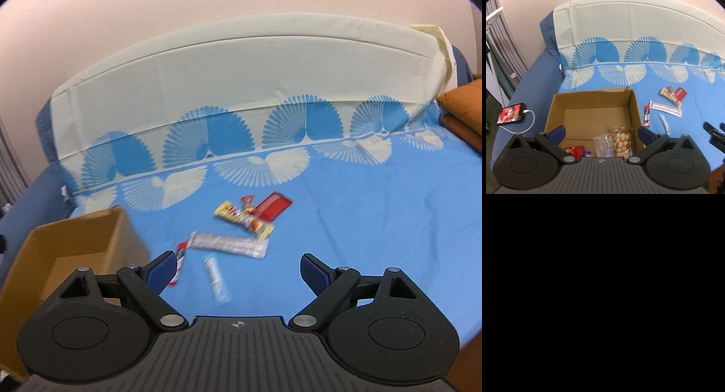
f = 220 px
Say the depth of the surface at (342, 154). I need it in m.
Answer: ~0.581 m
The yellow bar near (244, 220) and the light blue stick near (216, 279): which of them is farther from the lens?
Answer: The yellow bar
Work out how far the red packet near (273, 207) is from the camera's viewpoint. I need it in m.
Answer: ~0.467 m
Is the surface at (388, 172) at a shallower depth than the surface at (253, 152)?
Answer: Yes
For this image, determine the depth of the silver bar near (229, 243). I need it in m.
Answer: ~0.416 m
